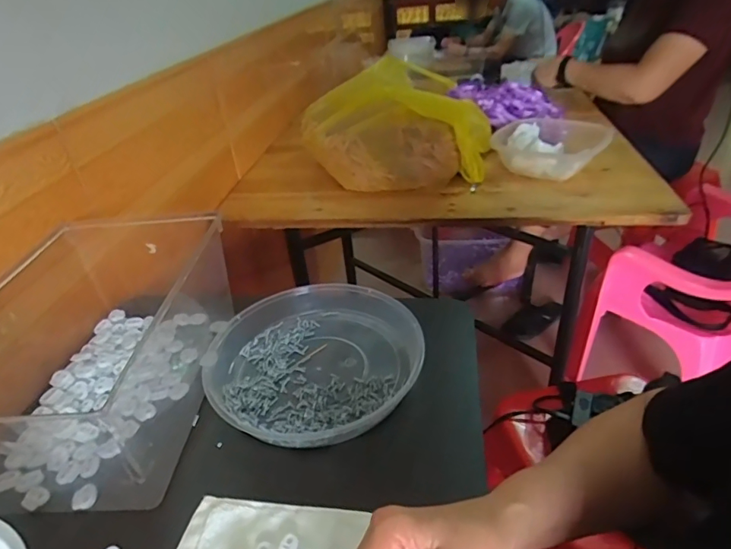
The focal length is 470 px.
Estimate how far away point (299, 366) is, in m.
0.507
